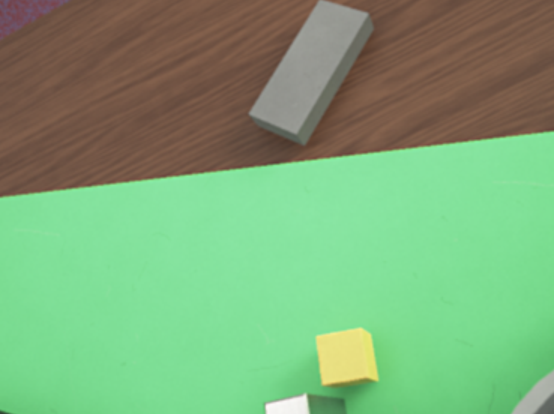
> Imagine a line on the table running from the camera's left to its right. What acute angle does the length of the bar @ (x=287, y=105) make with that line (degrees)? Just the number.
58
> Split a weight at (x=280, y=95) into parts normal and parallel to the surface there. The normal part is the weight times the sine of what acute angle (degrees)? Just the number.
90
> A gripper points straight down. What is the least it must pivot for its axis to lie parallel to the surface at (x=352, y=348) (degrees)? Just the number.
90
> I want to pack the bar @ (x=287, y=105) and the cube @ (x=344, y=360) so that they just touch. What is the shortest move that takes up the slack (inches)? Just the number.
3.6
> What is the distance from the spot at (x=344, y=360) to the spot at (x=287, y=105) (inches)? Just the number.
4.7
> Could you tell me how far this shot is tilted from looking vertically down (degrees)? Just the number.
28
